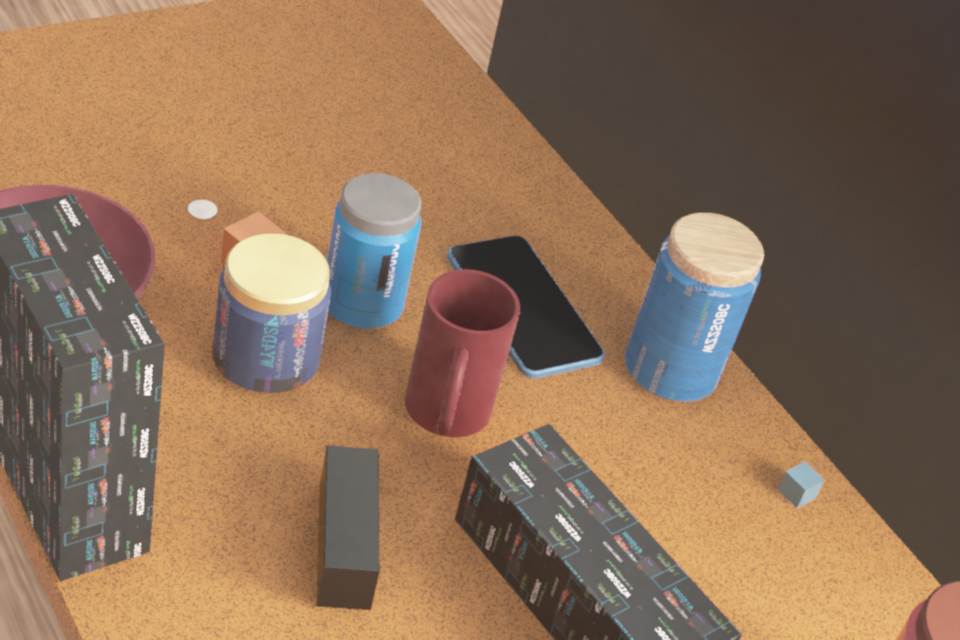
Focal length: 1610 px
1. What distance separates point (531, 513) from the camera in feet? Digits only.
3.5
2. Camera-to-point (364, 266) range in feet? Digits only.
4.0
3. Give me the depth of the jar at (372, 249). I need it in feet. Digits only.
4.0
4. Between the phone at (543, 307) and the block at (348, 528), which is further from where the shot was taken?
phone
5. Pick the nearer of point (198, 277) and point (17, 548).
point (198, 277)
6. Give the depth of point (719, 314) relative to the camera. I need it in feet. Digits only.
4.0
